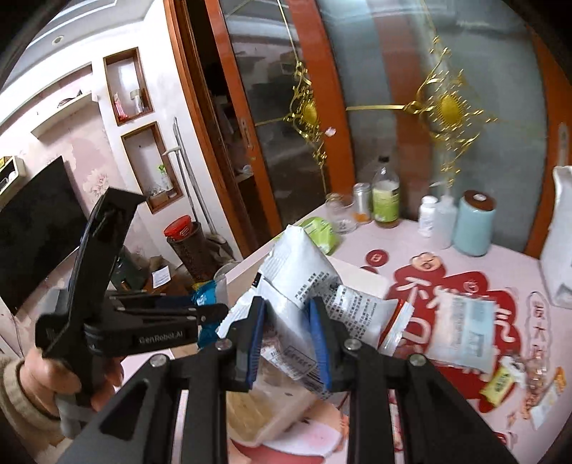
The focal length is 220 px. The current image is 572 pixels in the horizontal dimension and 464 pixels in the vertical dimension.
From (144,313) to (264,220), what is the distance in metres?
1.360

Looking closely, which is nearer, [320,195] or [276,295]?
[276,295]

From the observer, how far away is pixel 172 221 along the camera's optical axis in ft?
4.703

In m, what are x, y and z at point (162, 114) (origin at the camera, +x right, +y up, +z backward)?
(-0.864, 0.919, -1.140)

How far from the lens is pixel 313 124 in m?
0.664

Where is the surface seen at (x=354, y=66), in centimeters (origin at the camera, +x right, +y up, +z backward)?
(18.5, 49.4, -42.7)

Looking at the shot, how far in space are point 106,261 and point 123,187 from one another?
153.5 cm

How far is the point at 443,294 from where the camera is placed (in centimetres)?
32.5

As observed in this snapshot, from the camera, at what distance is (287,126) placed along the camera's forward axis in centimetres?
74.3

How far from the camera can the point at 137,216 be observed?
129.2cm

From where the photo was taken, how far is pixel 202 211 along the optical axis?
1490mm

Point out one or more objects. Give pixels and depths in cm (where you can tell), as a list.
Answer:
- white snack bag [303,271]: 12.2 cm
- light blue canister [473,228]: 36.0 cm
- pale blue packet [460,328]: 25.3 cm
- yellow-green packet [498,384]
- pink table [500,264]

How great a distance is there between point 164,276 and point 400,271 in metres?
1.369

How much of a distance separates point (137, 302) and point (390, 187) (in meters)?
0.565

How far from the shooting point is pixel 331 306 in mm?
121

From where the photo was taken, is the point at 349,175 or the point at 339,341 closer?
the point at 339,341

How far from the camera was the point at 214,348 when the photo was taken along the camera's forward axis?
7.4 centimetres

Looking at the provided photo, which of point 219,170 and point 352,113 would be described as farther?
point 219,170
